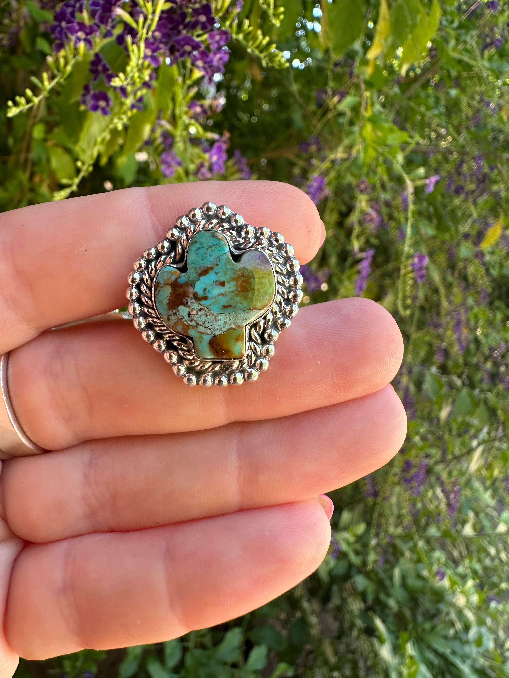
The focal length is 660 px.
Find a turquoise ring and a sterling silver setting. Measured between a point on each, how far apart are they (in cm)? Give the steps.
Turquoise ring: at (215, 295), depth ≈ 10.7 cm
Sterling silver setting: at (254, 331), depth ≈ 11.1 cm
Gap in the image plane ≈ 0.9 cm
Depth gap = 11.1 - 10.7 = 0.4 cm
Straight-line distance = √(gap in the image plane² + depth gap²) = √(0.9² + 0.4²) = 1.0 cm
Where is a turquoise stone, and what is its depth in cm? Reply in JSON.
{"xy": [215, 295], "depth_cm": 10.7}
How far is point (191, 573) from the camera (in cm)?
11.0
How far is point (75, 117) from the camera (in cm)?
12.1
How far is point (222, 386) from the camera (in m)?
0.112
